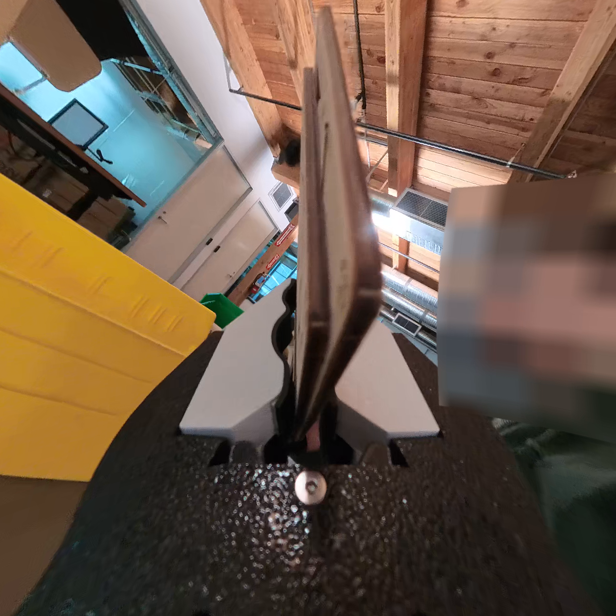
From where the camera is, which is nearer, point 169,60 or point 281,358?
point 281,358

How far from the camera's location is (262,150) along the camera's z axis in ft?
14.81

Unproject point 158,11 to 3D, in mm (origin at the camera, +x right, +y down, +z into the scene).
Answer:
(-1596, -3160, 2751)

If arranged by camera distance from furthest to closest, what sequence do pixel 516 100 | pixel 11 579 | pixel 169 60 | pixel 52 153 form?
1. pixel 169 60
2. pixel 516 100
3. pixel 52 153
4. pixel 11 579

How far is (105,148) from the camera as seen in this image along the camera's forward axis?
3.05 meters

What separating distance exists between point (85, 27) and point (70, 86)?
0.836 feet

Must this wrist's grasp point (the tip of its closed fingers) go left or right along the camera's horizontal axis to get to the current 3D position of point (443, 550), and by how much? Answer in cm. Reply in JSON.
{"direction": "right", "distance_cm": 2.2}

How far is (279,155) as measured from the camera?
183.83 inches

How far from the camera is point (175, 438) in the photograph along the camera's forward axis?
62mm

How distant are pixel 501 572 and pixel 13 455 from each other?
0.20 metres

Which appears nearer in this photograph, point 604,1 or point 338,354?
point 338,354

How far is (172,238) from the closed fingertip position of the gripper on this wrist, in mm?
4768

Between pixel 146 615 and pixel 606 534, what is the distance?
0.24m

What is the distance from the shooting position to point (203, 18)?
303.2 centimetres

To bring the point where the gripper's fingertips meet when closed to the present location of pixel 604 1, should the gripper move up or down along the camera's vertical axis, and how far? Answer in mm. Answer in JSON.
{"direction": "up", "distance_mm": 1520}

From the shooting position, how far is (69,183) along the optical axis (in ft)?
9.92

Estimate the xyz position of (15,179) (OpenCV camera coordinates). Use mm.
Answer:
(-3139, -1377, 2777)

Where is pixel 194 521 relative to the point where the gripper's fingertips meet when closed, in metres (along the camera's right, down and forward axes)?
(-0.020, 0.052, -0.107)

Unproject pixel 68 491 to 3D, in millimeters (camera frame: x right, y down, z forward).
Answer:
(-139, 106, 150)

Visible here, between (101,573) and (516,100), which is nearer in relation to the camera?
(101,573)

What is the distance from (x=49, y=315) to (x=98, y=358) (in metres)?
0.03

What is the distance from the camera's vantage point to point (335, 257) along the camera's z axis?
0.159 feet

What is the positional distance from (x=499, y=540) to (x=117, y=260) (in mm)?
357

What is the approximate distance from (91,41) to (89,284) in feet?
5.14

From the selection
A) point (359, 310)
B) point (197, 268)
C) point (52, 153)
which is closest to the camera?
point (359, 310)

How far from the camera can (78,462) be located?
0.15 m

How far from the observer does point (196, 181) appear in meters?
4.03
